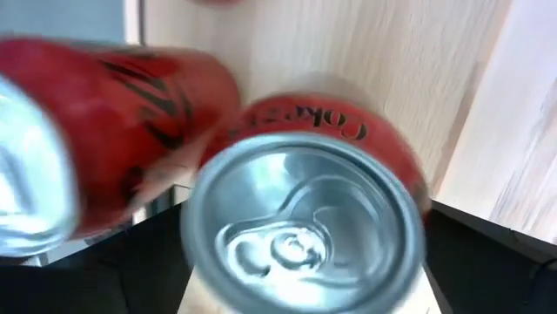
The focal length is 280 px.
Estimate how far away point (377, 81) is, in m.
0.159
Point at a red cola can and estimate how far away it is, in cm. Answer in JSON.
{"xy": [113, 112], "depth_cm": 8.6}
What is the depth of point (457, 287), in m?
0.082
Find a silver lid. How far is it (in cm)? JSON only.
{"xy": [39, 208], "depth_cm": 8.1}
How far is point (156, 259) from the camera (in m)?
0.073
